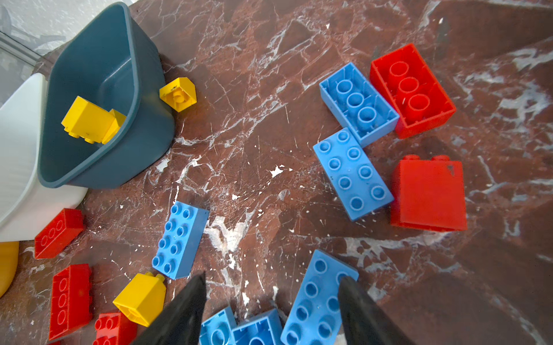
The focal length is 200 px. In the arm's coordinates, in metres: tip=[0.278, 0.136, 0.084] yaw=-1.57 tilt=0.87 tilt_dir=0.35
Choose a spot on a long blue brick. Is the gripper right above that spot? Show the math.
Long blue brick: pixel (363, 113)
Going straight down, the gripper lands at: (301, 268)
Offset right in the image ~ 0.063 m
Offset up in the image ~ 0.112 m
Image right, in the arm's axes = (cos(yaw), sin(yaw)) = (cos(-1.57), sin(-1.57)) = (0.001, -1.000)
Image up, in the arm's axes = (-sin(yaw), cos(yaw)) = (1.000, 0.001)
Move = offset right * image right + offset up * image up = 0.063 * (0.001, -1.000) + 0.112 * (1.000, 0.001) = (0.112, -0.063) m
Goal = tip + move = (0.278, 0.136) + (0.112, -0.063) = (0.390, 0.073) m
Length of the move = sqrt(0.112**2 + (-0.063)**2) = 0.129 m
Lined up (within 0.02 m)? 0.129 >= 0.02, so no
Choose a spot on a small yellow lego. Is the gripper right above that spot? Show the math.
Small yellow lego: pixel (177, 94)
Going straight down, the gripper lands at: (301, 268)
Offset right in the image ~ -0.141 m
Offset up in the image ~ 0.186 m
Image right, in the arm's axes = (cos(yaw), sin(yaw)) = (cos(-1.57), sin(-1.57)) = (0.001, -1.000)
Image up, in the arm's axes = (-sin(yaw), cos(yaw)) = (1.000, 0.001)
Move = offset right * image right + offset up * image up = -0.141 * (0.001, -1.000) + 0.186 * (1.000, 0.001) = (0.186, 0.141) m
Goal = tip + move = (0.278, 0.136) + (0.186, 0.141) = (0.464, 0.277) m
Length of the move = sqrt(0.186**2 + 0.141**2) = 0.233 m
Lined up (within 0.02 m)? 0.233 >= 0.02, so no
